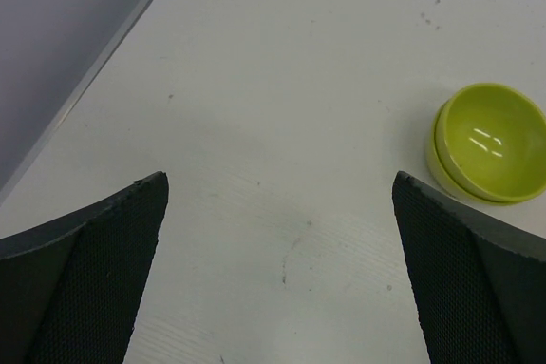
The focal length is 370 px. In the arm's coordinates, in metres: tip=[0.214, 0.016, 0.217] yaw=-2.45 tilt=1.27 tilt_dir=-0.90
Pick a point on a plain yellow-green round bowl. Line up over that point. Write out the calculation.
Plain yellow-green round bowl: at (496, 140)
Going straight down, the gripper lands at: (266, 259)
Offset right in the picture: about 0.226 m
Offset up in the picture: about 0.113 m
Picture right, in the arm's axes = (cos(yaw), sin(yaw)) = (cos(-2.45), sin(-2.45)) = (-0.770, -0.638)
Picture up, in the arm's axes = (-sin(yaw), cos(yaw)) = (0.638, -0.770)
Move = offset right * picture right + offset up * picture up = 0.226 * (-0.770, -0.638) + 0.113 * (0.638, -0.770) = (-0.102, -0.231) m
Target = tip + move = (0.214, 0.016) + (-0.102, -0.231) = (0.112, -0.215) m
Length of the move = sqrt((-0.102)^2 + (-0.231)^2) = 0.253 m
Lined up before the move (within 0.02 m)? 0.253 >= 0.02, so no
